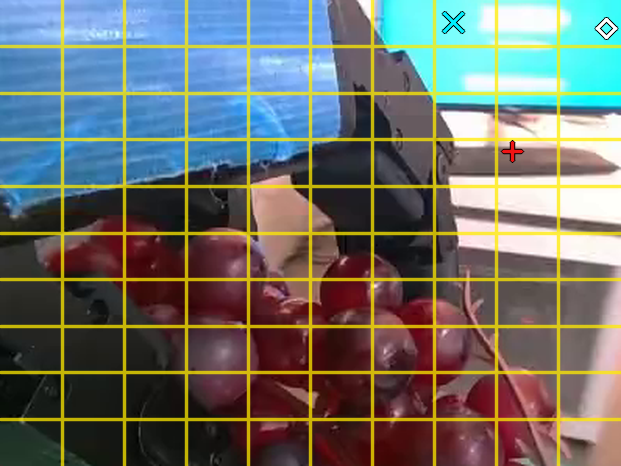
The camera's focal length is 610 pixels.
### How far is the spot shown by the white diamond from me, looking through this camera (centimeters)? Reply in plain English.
134 cm, roughly.

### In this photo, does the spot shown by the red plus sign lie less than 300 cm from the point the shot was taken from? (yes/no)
Yes

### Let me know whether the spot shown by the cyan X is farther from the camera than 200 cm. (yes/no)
No

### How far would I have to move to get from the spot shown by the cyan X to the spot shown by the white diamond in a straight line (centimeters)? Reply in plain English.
34 cm or so.

